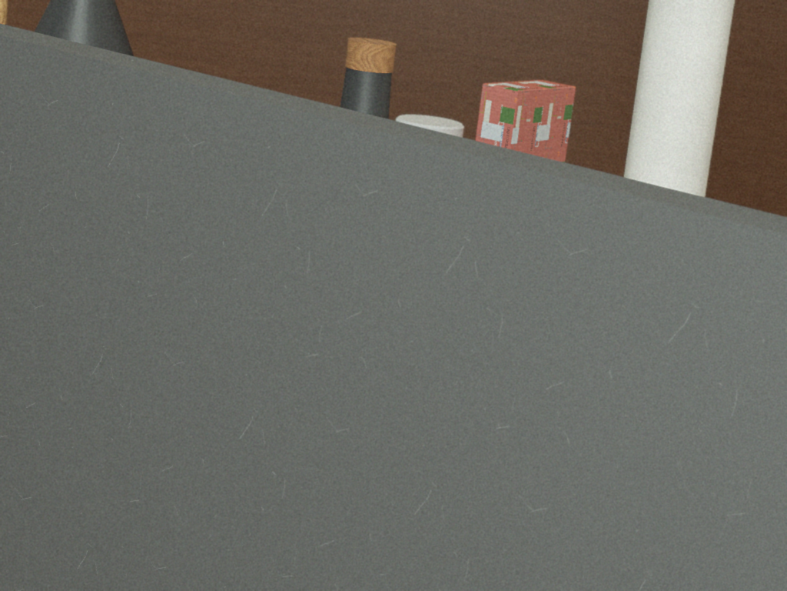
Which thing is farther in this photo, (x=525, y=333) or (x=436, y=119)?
(x=436, y=119)

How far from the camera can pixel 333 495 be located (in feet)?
1.568

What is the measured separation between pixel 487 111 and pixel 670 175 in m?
0.502

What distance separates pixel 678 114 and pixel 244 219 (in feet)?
1.556

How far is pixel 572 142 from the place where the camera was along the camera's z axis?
4.112 meters

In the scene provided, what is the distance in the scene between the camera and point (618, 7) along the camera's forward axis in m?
4.025

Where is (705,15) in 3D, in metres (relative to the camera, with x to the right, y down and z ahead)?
(0.171, -0.153, 0.900)

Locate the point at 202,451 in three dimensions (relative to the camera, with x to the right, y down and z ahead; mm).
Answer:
(-59, 48, 512)

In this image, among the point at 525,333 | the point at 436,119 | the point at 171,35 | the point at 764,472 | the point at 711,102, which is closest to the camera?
the point at 764,472

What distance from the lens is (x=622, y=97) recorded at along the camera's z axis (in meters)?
4.078

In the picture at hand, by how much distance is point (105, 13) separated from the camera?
1098 mm

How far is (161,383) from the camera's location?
20.51 inches

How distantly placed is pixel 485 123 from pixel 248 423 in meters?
0.938

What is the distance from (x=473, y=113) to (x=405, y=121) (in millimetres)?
2629

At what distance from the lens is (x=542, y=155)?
1.443m

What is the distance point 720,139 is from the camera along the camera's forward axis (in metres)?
4.089

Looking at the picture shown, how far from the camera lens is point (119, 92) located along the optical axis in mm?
517

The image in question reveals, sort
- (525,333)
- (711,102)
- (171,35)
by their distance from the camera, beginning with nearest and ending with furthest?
(525,333)
(711,102)
(171,35)

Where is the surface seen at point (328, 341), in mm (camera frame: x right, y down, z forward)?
(-19, 13, 472)

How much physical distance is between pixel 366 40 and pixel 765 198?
3243 mm

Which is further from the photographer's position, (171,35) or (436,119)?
(171,35)
